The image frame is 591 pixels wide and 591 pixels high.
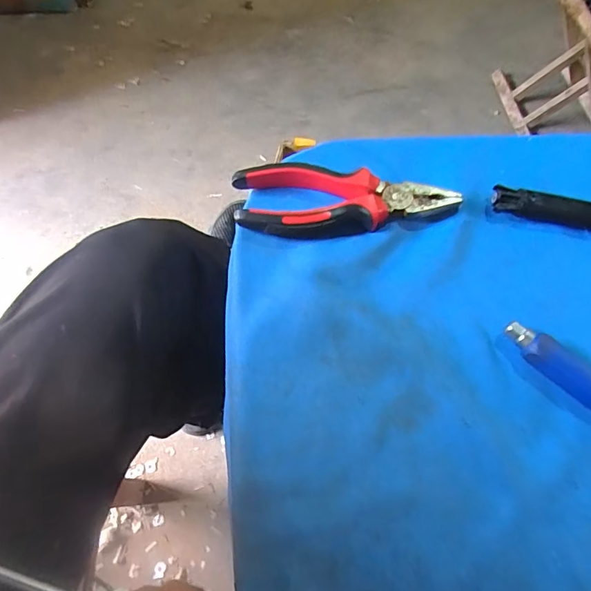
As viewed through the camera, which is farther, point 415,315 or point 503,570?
point 415,315

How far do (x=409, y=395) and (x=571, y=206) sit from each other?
0.189 metres

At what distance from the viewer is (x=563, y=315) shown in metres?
0.304

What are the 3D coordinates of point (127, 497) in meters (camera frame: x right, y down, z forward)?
(-0.293, 0.352, 0.766)

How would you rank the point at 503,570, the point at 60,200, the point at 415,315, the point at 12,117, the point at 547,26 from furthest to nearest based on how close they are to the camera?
the point at 547,26 → the point at 12,117 → the point at 60,200 → the point at 415,315 → the point at 503,570

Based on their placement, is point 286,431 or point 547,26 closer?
point 286,431

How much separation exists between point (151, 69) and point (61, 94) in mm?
262

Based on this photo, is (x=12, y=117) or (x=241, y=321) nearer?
(x=241, y=321)

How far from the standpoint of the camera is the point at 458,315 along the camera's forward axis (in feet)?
0.965

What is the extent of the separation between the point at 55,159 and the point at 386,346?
3.671 ft

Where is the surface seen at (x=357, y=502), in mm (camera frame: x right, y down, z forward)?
(34, 115, 244)

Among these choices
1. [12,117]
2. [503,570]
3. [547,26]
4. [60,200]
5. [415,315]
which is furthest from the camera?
[547,26]

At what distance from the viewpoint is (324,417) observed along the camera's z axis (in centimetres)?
26.2

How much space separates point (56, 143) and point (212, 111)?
16.23 inches

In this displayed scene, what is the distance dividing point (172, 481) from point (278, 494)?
0.666 m

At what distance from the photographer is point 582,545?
23.9cm

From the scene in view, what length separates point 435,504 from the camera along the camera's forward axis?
0.802ft

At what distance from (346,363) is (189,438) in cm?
66.0

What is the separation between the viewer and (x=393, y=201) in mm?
313

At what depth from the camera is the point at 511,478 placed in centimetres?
25.1

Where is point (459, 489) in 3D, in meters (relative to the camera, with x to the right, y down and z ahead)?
(0.093, 0.110, 0.249)

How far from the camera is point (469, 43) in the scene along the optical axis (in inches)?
53.44

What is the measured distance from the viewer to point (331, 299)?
29.0 cm
